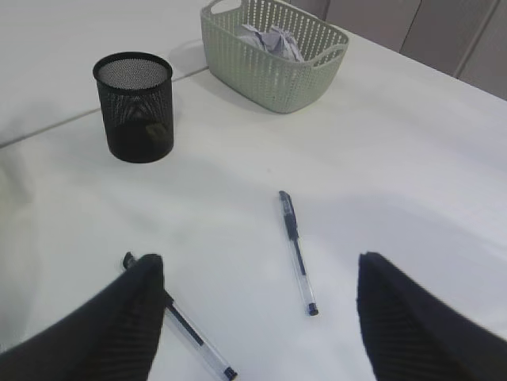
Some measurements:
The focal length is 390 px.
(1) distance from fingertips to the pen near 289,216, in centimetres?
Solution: 31.5
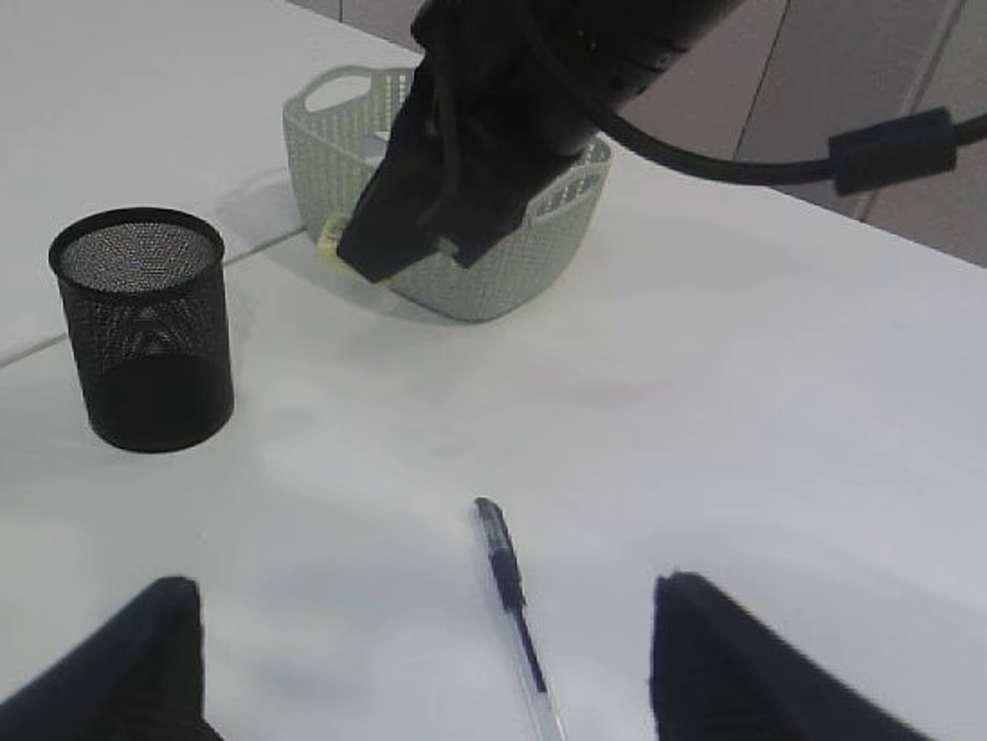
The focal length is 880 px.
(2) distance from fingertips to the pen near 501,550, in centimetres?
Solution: 32.1
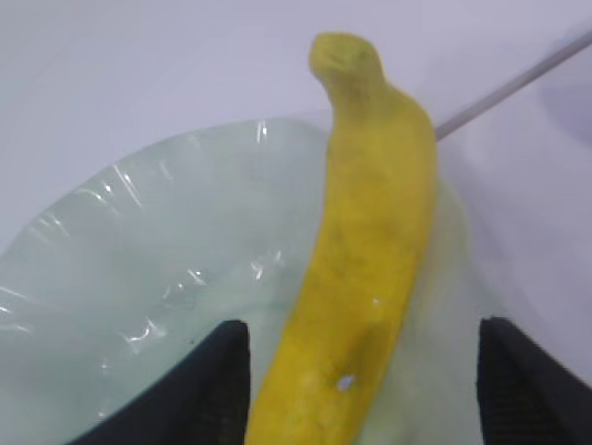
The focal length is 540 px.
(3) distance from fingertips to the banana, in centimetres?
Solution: 6.3
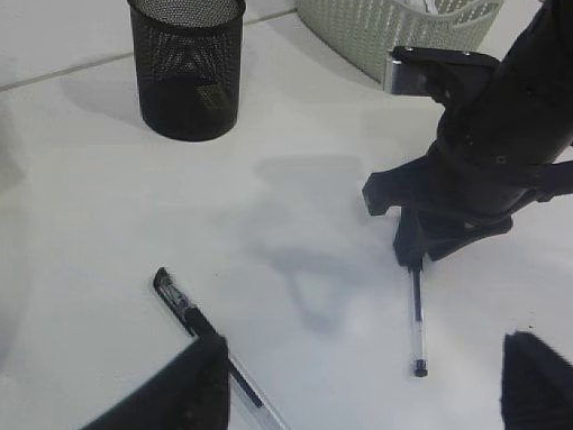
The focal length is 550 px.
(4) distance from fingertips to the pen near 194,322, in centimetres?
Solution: 24.8
